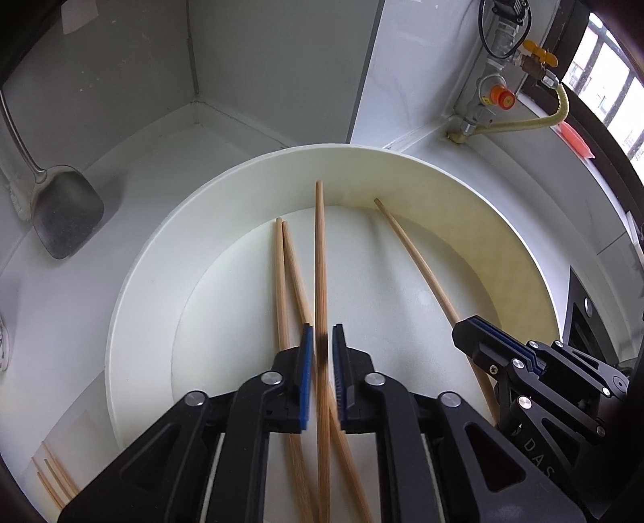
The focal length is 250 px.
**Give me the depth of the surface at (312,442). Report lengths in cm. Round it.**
Estimated at 12 centimetres.

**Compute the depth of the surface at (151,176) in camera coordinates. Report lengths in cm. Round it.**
Roughly 23 centimetres.

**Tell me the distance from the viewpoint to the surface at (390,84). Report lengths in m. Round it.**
Around 0.14 metres.

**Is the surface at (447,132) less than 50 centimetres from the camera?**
Yes.

